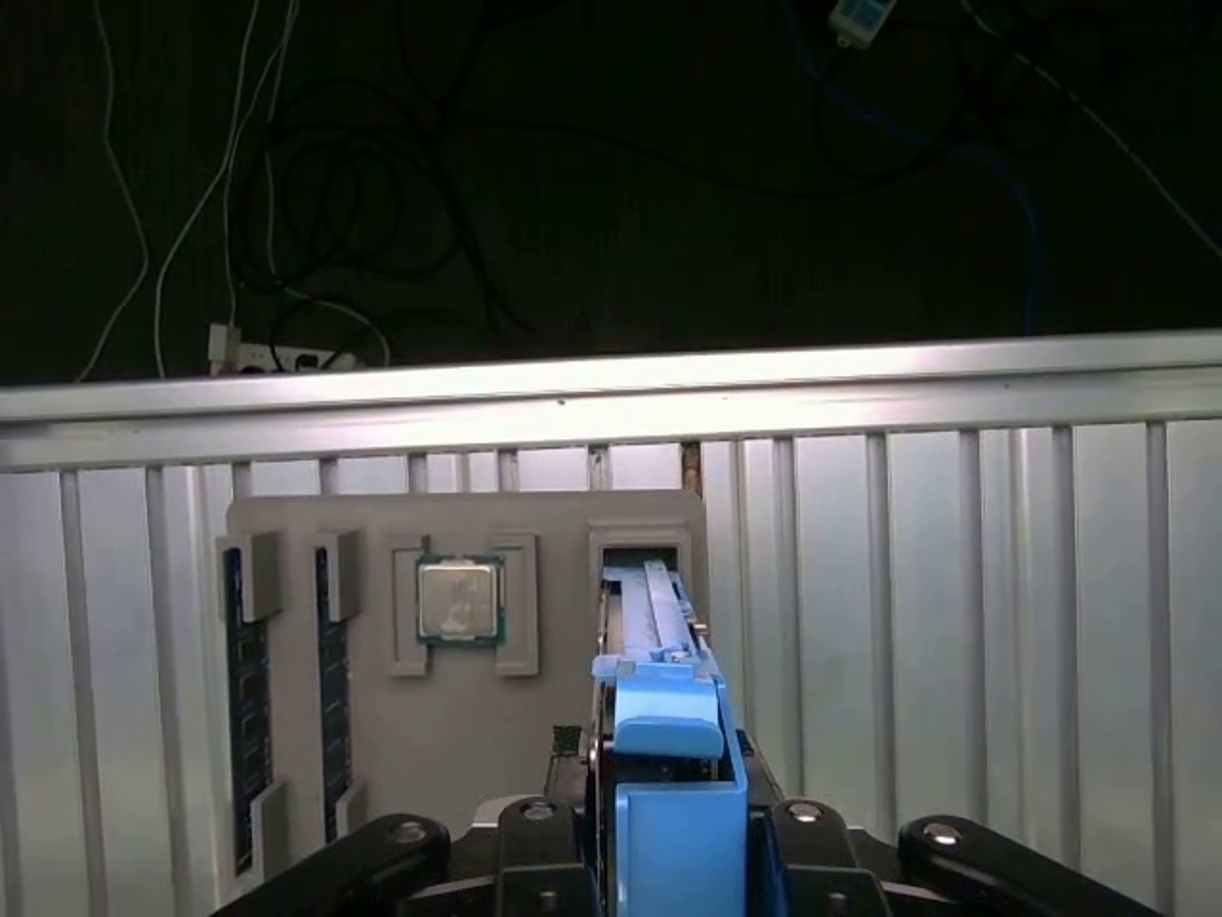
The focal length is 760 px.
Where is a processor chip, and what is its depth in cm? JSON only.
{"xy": [461, 587], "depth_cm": 31.0}
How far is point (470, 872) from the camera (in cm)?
10.2
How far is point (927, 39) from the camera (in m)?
1.126
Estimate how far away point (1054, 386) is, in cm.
32.0
